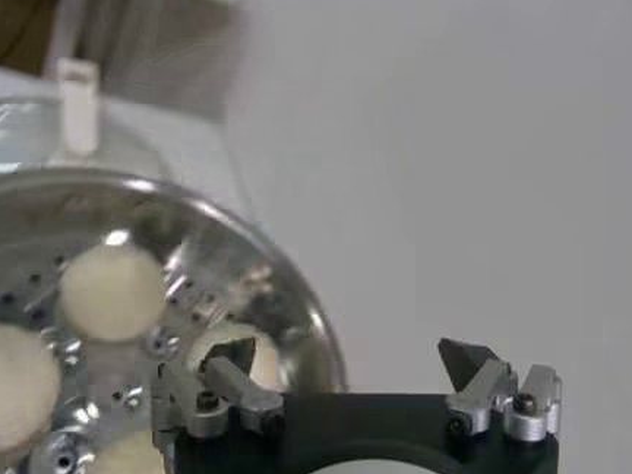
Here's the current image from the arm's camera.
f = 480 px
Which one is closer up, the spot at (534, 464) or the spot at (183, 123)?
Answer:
the spot at (534, 464)
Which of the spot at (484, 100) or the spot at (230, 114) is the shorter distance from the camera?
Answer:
the spot at (484, 100)
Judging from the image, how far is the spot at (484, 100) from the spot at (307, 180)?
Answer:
about 26.2cm
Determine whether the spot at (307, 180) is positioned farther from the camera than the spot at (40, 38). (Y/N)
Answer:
N
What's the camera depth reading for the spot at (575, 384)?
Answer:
about 34.7cm
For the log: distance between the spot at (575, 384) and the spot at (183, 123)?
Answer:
about 71.7cm
